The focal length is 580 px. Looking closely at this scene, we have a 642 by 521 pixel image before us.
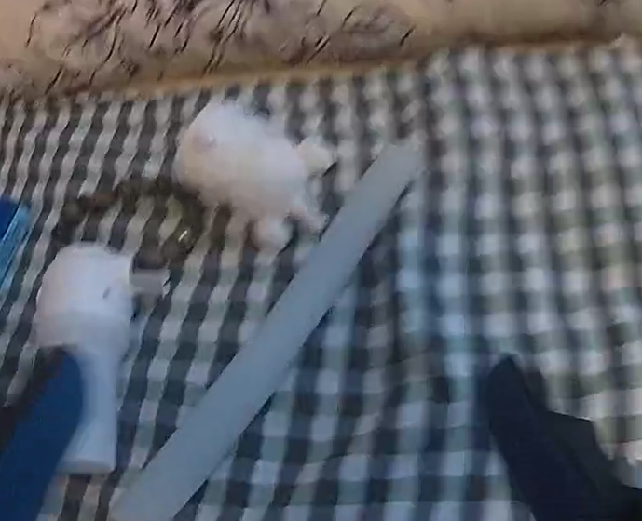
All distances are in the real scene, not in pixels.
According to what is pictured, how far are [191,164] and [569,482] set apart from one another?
0.734ft

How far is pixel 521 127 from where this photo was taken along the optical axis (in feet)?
0.891

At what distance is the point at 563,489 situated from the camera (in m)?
0.077

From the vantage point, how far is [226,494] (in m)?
0.210

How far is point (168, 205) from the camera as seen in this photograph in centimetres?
30.1

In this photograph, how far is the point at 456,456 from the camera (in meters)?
0.203

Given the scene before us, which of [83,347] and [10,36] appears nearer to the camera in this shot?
[83,347]

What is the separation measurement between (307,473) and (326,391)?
0.035m

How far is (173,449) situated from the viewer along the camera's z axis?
220mm

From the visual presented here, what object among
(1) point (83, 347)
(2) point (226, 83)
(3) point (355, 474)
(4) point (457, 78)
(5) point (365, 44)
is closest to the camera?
(3) point (355, 474)

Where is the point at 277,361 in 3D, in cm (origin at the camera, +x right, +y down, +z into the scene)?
(-1.8, 4.3, 23.9)

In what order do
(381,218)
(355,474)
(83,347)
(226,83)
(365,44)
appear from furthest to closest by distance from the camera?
(226,83)
(365,44)
(381,218)
(83,347)
(355,474)

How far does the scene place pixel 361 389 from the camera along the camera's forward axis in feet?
0.745

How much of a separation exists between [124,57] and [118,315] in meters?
0.181

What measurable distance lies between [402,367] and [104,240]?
17.0cm

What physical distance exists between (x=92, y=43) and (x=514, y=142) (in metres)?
0.260

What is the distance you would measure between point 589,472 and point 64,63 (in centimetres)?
37.0

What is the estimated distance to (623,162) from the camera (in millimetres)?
251

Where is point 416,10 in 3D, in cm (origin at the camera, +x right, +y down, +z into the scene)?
(5.4, -13.6, 29.2)

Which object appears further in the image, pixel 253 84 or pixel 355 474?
pixel 253 84

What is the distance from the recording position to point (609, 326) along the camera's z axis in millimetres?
218

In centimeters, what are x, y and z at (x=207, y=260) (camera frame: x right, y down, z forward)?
(-5.5, 0.0, 27.7)

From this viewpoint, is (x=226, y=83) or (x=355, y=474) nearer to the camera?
(x=355, y=474)
